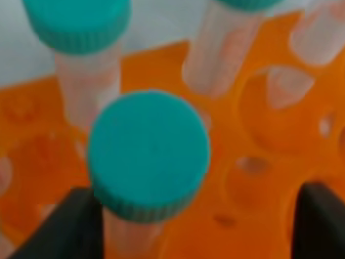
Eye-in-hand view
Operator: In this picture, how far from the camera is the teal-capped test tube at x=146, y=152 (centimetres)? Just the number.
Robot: 8.9
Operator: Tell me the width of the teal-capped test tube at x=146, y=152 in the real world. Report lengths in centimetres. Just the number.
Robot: 1.8
